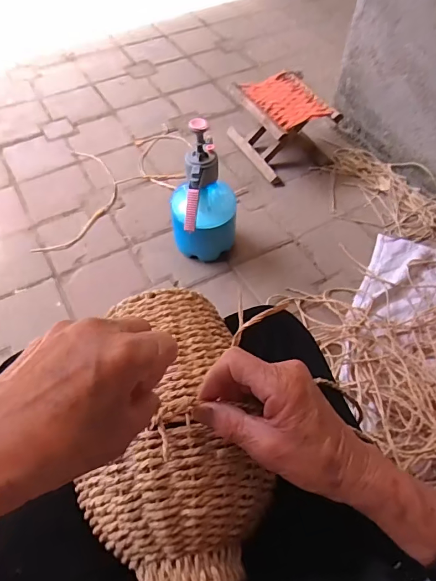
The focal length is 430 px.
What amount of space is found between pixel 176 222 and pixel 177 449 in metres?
0.799

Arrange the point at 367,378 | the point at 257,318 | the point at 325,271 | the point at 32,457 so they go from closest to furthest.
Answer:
the point at 32,457, the point at 257,318, the point at 367,378, the point at 325,271

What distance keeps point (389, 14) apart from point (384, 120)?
28.4 cm

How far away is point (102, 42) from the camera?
73.88 inches

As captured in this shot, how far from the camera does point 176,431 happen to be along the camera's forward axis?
1.034 feet

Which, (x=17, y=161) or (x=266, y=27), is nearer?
(x=17, y=161)

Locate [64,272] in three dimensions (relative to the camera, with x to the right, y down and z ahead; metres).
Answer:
(-0.397, -0.047, 1.105)

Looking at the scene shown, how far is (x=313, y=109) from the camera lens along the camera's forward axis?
1266 millimetres

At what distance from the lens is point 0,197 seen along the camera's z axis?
1266 millimetres

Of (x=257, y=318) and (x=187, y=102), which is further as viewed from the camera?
(x=187, y=102)

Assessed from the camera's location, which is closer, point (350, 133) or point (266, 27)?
point (350, 133)

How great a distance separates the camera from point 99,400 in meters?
0.209

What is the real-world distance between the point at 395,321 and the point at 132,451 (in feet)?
2.984

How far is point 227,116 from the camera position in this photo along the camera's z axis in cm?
150.5

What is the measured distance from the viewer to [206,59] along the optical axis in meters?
1.758

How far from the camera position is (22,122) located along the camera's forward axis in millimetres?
1494

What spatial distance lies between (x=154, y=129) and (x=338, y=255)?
78.8 centimetres

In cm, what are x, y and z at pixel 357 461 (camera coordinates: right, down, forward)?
(9.1, 11.2, 27.9)

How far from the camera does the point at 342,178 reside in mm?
1354

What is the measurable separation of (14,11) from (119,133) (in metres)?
1.326

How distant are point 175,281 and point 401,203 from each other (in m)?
0.733

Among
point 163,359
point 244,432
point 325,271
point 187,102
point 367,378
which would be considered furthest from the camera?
point 187,102

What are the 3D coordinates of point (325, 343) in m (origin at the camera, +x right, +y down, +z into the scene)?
(0.239, 0.119, 0.954)
